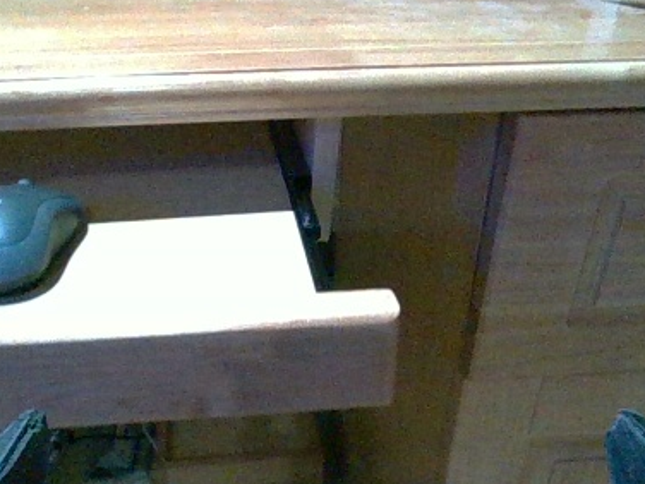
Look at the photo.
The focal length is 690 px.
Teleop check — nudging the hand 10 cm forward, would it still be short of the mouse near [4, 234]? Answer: yep
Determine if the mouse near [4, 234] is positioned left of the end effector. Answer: yep
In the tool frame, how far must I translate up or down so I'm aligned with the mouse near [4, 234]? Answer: 5.5 cm down
